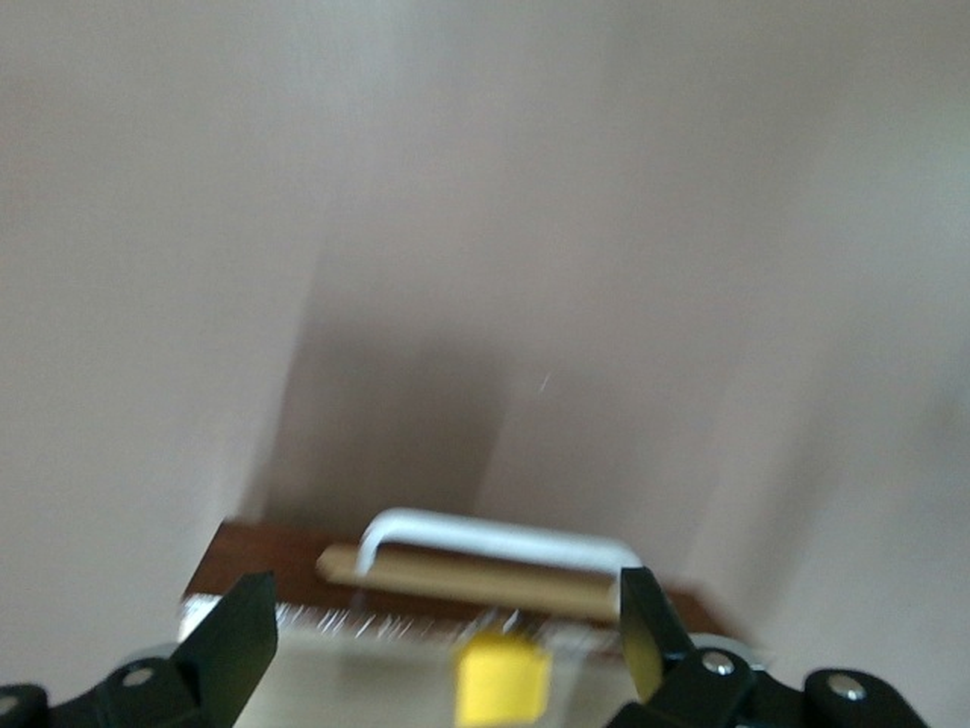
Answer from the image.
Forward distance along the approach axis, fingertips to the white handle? roughly 15.9 cm
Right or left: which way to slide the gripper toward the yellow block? right
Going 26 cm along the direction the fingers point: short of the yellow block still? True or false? false
